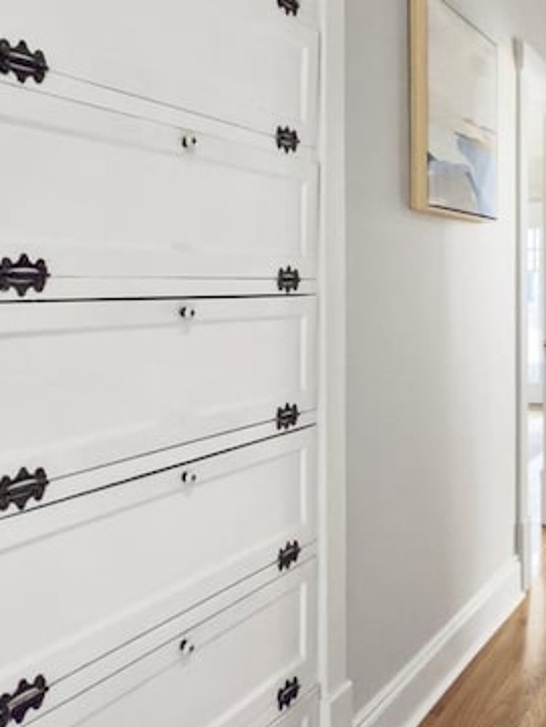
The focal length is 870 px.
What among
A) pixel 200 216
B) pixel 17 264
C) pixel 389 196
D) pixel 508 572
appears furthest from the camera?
pixel 508 572

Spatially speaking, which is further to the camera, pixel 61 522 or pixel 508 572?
pixel 508 572

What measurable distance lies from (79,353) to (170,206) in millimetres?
299

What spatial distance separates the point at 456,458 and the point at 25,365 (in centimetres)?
185

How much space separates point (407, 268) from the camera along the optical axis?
236 cm

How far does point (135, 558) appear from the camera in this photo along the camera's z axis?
57.5 inches

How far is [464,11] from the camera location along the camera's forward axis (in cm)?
266

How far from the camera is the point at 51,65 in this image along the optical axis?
1.17 meters

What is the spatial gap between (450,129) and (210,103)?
47.0 inches

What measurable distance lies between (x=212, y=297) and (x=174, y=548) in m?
0.43

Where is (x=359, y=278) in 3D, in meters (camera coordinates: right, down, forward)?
(0.21, -0.21, 2.10)

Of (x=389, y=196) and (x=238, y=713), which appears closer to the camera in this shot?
(x=238, y=713)

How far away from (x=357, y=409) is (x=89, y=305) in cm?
98

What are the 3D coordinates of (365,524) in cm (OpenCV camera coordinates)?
(23, 37, 221)

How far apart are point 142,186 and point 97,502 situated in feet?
1.58

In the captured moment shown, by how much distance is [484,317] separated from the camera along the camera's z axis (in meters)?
3.01

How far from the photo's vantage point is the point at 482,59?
274cm

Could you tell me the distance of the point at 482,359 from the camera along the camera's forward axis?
300cm

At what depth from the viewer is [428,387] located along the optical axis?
253cm

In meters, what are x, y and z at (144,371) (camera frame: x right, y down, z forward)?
(-0.20, 0.00, 1.42)

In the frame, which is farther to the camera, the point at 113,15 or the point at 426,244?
the point at 426,244

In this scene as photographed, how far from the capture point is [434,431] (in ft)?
8.53

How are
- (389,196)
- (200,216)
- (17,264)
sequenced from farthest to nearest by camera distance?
1. (389,196)
2. (200,216)
3. (17,264)
